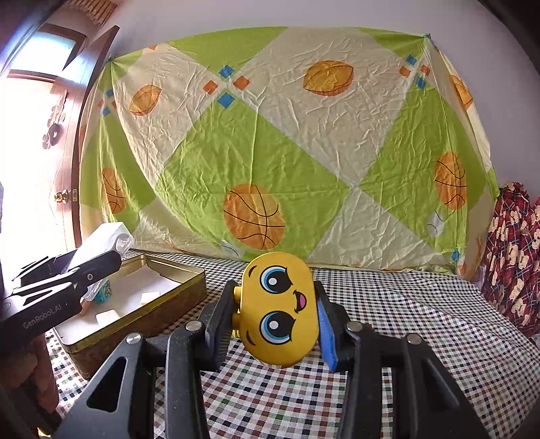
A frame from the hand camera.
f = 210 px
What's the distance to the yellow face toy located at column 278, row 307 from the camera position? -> about 9.5 cm
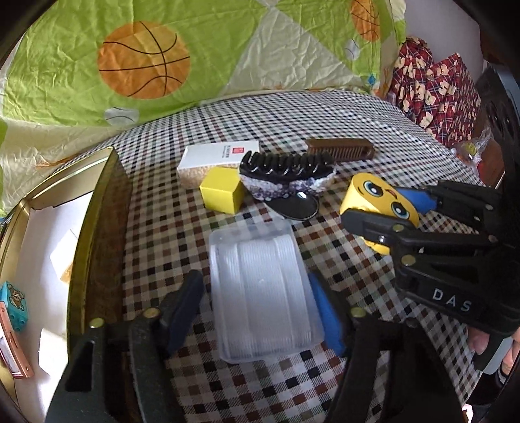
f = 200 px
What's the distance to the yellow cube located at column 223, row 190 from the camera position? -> about 14.2 cm
